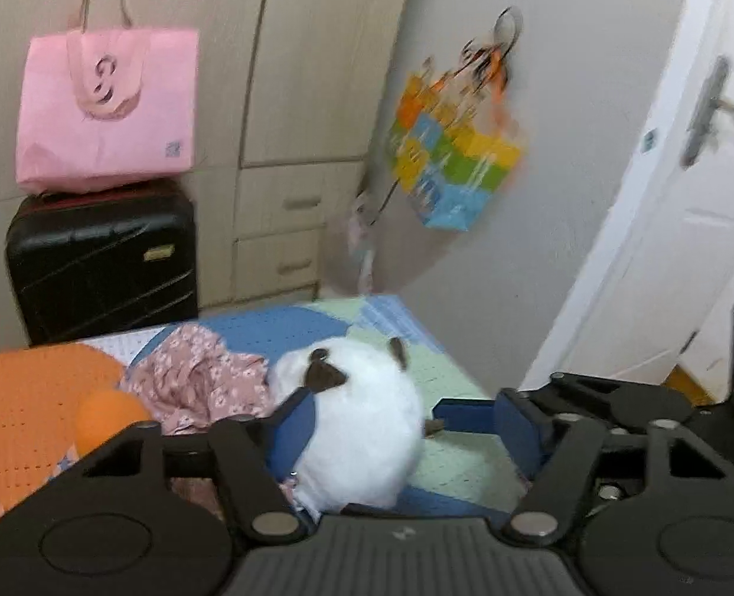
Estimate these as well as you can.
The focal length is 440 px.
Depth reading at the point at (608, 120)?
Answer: 53.6 cm
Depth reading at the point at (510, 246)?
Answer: 74.2 cm
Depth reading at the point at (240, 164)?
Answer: 89.7 cm
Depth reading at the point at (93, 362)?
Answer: 23.0 cm
